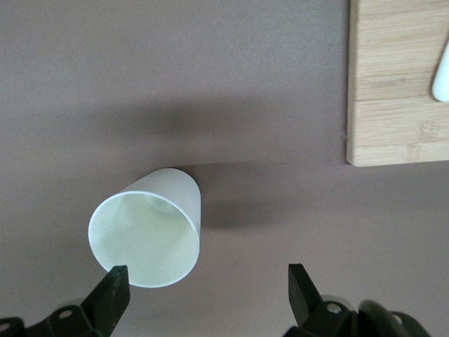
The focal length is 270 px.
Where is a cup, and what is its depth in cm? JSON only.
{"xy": [144, 228], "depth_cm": 23.8}
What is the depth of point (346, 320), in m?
0.10
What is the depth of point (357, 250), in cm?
26.8
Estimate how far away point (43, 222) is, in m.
0.28
